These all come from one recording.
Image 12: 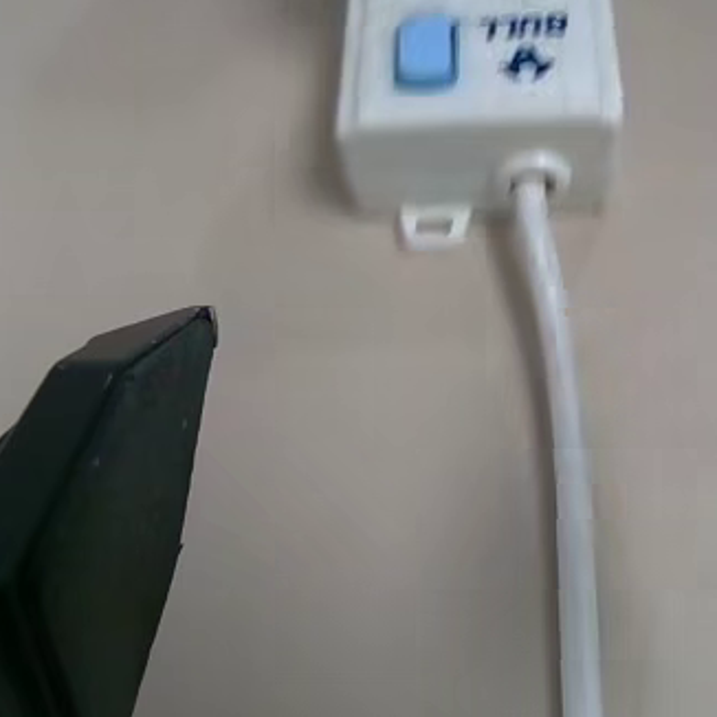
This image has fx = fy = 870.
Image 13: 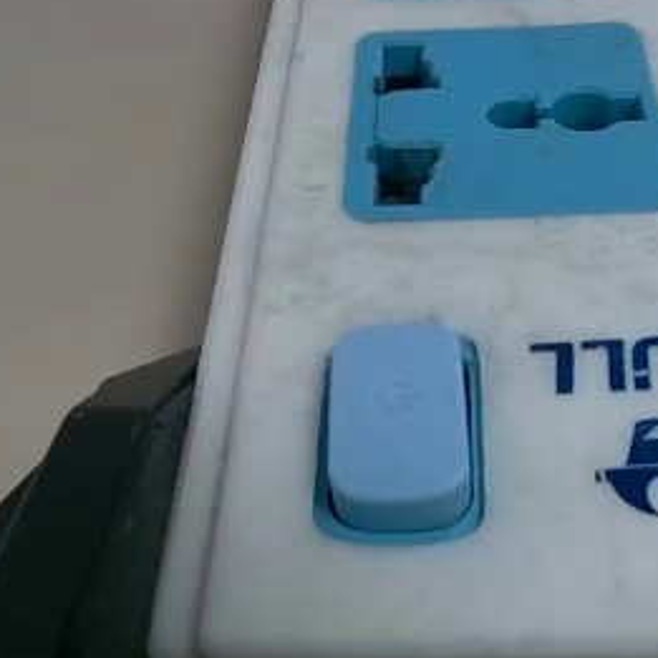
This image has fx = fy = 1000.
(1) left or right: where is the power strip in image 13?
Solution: Right.
